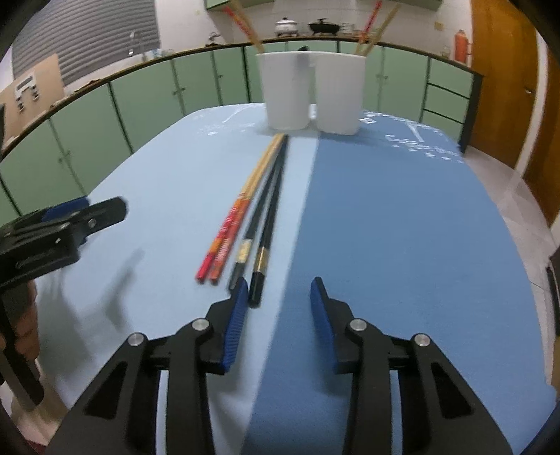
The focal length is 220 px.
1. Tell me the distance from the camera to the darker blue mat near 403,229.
about 15.9 centimeters
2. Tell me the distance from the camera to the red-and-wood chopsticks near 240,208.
about 18.1 centimeters
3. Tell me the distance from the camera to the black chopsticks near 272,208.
about 18.1 centimeters
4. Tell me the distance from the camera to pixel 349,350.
about 6.3 centimeters
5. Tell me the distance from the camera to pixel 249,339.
about 11.0 centimeters
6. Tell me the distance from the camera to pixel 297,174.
about 21.9 centimeters
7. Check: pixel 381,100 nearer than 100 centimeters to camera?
no
